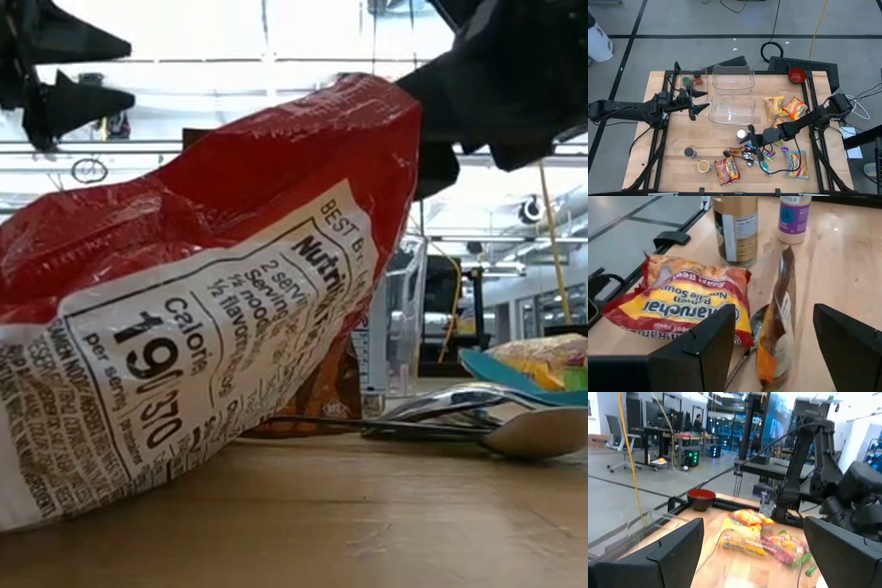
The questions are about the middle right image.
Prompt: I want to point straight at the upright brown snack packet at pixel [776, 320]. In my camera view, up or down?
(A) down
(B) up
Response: (A)

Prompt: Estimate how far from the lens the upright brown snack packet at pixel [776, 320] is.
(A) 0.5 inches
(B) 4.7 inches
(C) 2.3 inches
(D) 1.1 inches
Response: (B)

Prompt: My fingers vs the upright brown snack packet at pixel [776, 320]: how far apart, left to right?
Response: Right: 0.1 inches.

